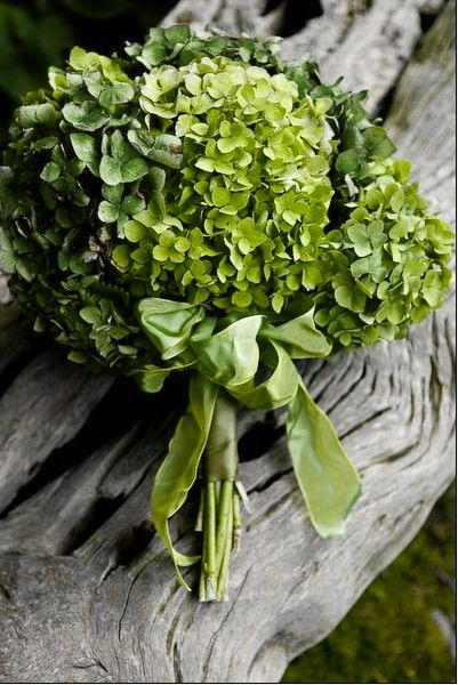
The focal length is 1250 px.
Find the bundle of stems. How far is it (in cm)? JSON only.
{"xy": [218, 501], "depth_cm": 76.4}
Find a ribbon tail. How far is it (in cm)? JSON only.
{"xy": [183, 465], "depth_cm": 75.9}
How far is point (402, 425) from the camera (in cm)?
84.8
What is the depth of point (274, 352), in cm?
75.5
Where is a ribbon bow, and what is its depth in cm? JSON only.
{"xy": [239, 378], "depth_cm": 72.5}
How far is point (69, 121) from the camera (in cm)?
72.3
